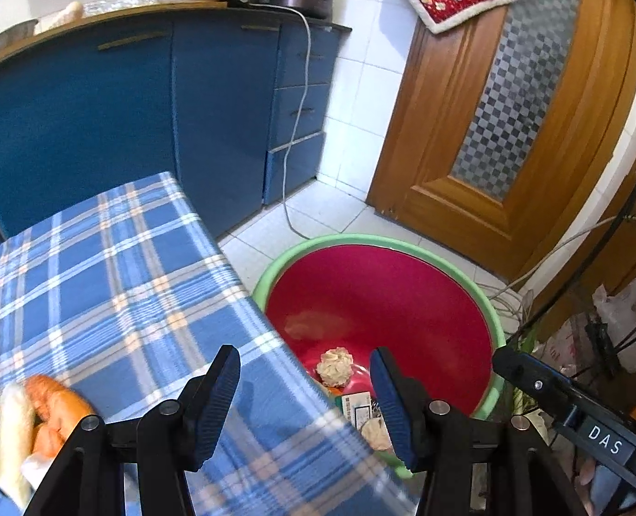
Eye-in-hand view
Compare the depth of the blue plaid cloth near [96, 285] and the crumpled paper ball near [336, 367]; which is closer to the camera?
The closer one is the blue plaid cloth.
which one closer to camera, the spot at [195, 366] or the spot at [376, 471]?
The spot at [376, 471] is closer.
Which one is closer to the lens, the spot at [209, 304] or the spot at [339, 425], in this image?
The spot at [339, 425] is closer.
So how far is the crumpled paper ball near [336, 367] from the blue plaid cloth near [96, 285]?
Just about 34.9 centimeters.
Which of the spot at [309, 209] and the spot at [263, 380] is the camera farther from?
The spot at [309, 209] is farther.
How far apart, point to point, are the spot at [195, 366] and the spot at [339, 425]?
Approximately 9.9 centimeters.
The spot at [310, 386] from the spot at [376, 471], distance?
Straight line: 6.9 centimeters.
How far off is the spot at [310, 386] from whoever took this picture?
16.7 centimeters, roughly.
